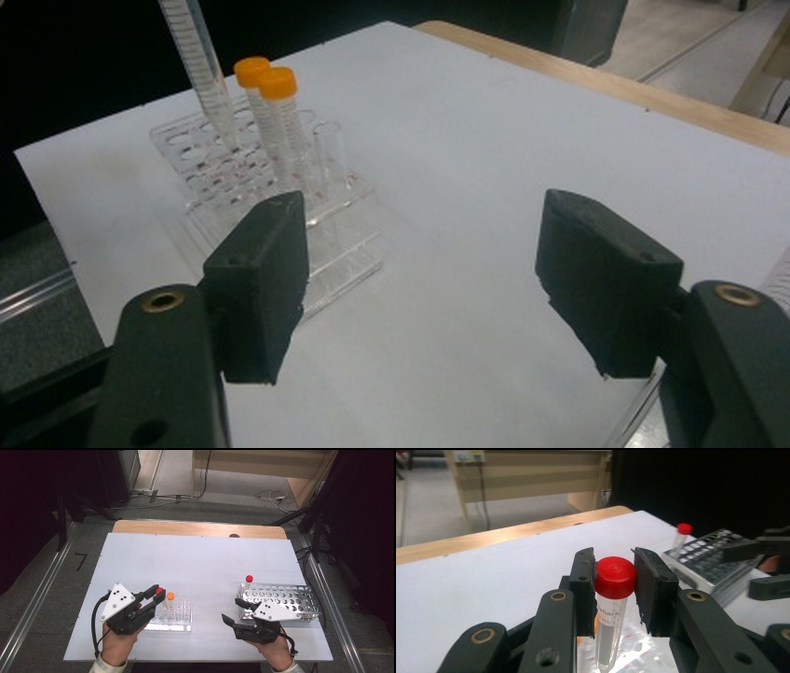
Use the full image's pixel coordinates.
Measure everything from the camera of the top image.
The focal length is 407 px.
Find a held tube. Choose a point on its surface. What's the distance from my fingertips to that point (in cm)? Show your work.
Where the fingertips would meet: pixel (426, 247), depth ~ 11.2 cm
Held tube: pixel (200, 64), depth ~ 20.4 cm
Ahead = object depth - fingertip depth = 20.4 - 11.2 = 9.2 cm
Right of the fingertips ~ -10.7 cm
Down from the fingertips ~ -8.7 cm
Straight-line distance = sqrt(ahead**2 + right**2 + down**2) = sqrt(9.2**2 + (-10.7)**2 + (-8.7)**2) = 16.6 cm
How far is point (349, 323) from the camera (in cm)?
24.9
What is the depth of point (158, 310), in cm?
6.5
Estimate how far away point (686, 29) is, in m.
2.453
